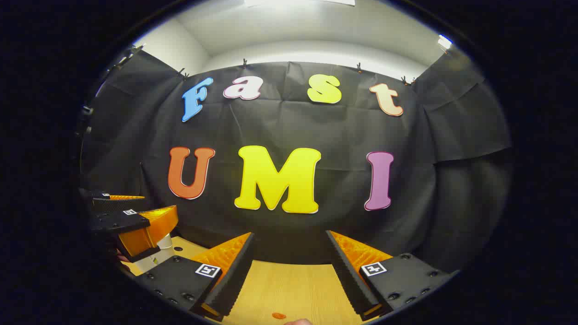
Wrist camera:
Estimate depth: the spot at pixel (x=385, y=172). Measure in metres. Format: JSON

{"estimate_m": 0.537}

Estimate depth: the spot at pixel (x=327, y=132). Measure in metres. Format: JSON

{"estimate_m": 0.605}

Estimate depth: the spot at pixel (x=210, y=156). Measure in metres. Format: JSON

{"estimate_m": 0.606}

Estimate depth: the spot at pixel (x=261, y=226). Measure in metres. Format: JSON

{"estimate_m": 0.551}

